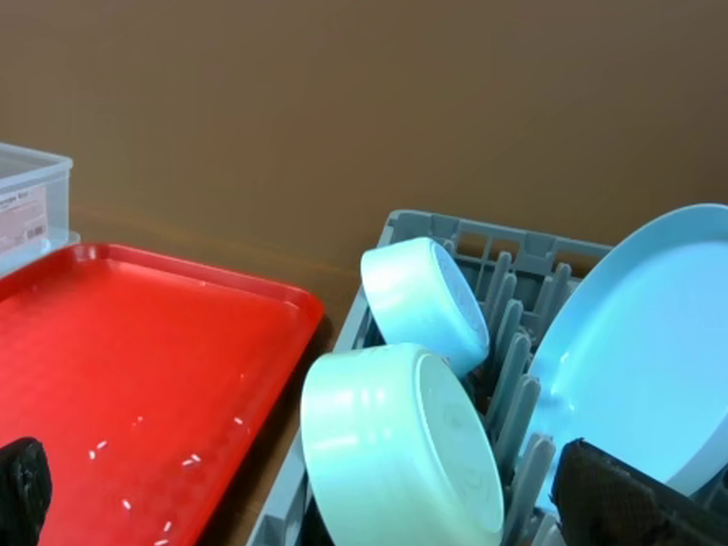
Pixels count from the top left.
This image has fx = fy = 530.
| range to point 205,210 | 67.0 cm |
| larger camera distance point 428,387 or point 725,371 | point 725,371 |
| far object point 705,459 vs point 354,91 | point 354,91 |
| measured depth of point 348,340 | 30.8 cm |
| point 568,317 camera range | 38.9 cm |
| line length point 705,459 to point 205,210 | 58.3 cm |
